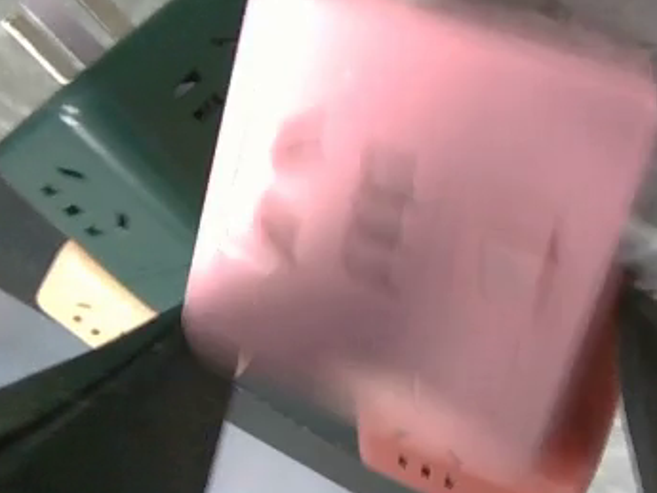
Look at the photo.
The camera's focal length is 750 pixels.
Between point (80, 374) and point (250, 461), the one that comes first in depth is point (80, 374).
Between point (520, 80) and point (652, 446), the one that comes first in depth is point (520, 80).
Point (99, 440) is at a depth of 9.8 cm.
Point (513, 425) has a depth from the camera of 11.0 cm.
The distance from the camera to point (381, 82) is 9.6 cm.
